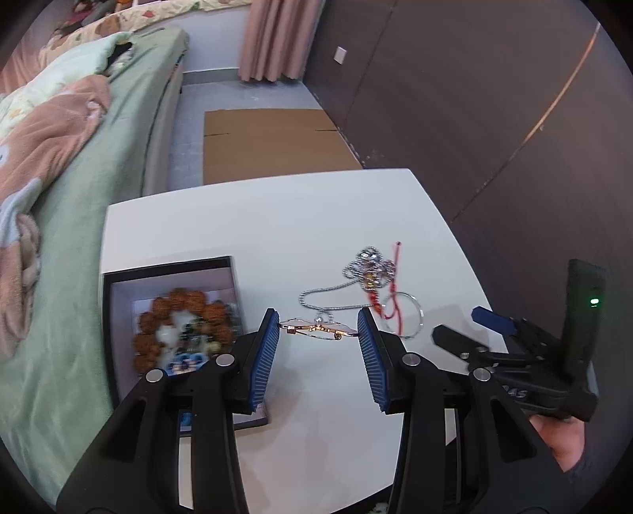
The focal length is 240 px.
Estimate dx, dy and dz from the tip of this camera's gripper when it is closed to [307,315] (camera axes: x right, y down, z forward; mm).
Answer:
(-8, 22, 89)

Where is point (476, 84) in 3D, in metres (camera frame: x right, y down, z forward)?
(0.459, -0.486, 0.455)

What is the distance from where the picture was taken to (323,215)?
0.922 ft

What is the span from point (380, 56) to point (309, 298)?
1.051 m

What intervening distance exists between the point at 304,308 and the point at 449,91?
0.775 meters

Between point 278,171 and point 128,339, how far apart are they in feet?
2.903

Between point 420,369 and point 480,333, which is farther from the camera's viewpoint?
point 480,333

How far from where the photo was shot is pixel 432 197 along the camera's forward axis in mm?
743

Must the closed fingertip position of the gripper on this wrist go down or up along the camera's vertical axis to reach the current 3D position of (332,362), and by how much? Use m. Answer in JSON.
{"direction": "down", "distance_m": 0.063}

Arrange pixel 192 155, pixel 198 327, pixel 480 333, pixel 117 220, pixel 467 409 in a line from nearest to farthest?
pixel 467 409 → pixel 198 327 → pixel 117 220 → pixel 480 333 → pixel 192 155

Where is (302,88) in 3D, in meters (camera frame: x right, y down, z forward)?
(-0.101, -1.122, 1.386)

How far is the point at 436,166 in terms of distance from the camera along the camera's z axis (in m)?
0.693

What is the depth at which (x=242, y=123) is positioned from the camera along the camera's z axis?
3.425ft

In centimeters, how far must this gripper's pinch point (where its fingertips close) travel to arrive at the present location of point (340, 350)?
9.8

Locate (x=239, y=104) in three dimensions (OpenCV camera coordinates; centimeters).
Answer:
(-43.4, -83.9, 113.5)

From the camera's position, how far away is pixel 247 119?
1.069 meters

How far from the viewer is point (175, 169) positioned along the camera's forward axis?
81.2 cm

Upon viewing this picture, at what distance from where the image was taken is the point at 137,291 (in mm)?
157

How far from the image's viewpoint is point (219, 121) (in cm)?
101.8

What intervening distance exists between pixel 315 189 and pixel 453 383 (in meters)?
0.269

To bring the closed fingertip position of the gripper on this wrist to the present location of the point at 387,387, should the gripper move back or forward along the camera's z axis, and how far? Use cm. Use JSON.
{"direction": "back", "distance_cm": 6.4}

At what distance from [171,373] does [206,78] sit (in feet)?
5.731

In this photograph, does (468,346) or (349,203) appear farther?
(349,203)

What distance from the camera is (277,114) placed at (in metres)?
1.145

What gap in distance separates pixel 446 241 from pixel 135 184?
1.707 feet

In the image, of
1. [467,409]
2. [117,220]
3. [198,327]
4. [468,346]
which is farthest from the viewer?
[117,220]
